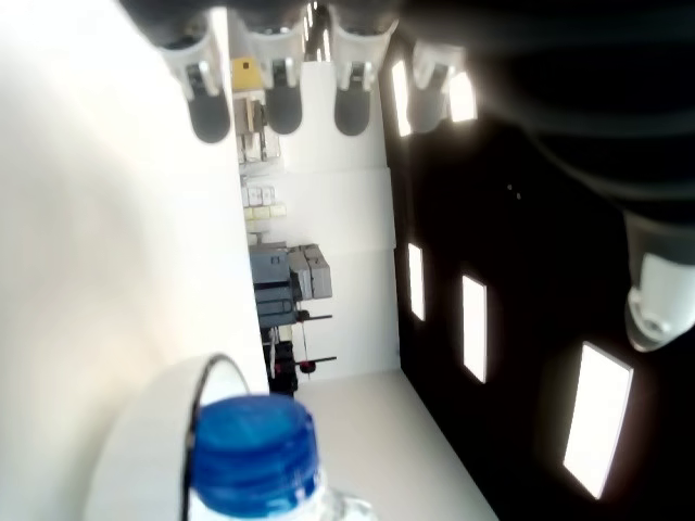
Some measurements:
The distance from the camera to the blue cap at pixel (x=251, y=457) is 7.7 centimeters.
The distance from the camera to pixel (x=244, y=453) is 7.7 centimeters.
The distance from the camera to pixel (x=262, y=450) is 7.8 centimeters.
